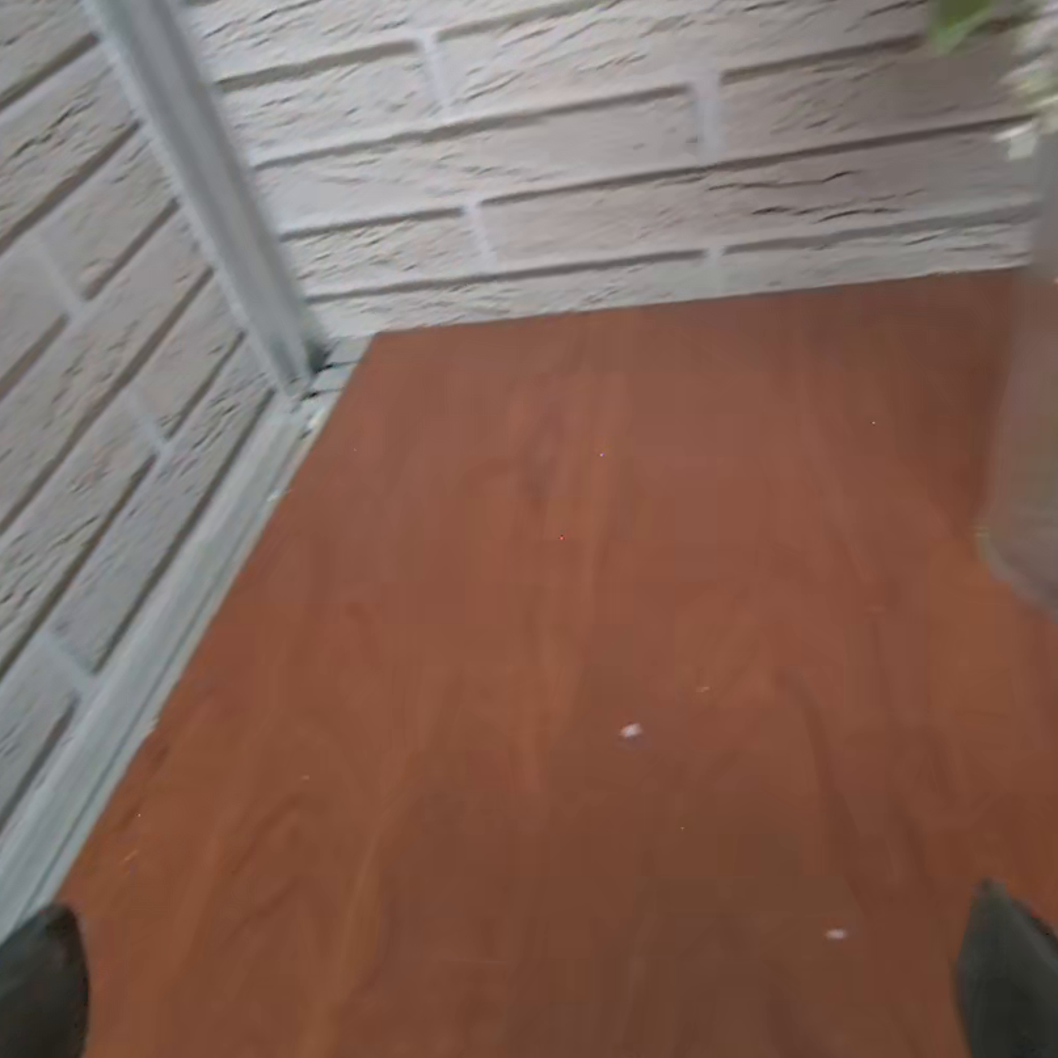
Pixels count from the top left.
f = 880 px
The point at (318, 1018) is 0.0 cm above the work surface.
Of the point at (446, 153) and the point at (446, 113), the point at (446, 113) is higher.
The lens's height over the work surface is 28.3 cm.
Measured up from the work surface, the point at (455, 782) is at 0.0 cm.
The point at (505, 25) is 16.1 cm above the work surface.
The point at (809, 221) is 3.4 cm above the work surface.
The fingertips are 18.8 cm off the work surface.
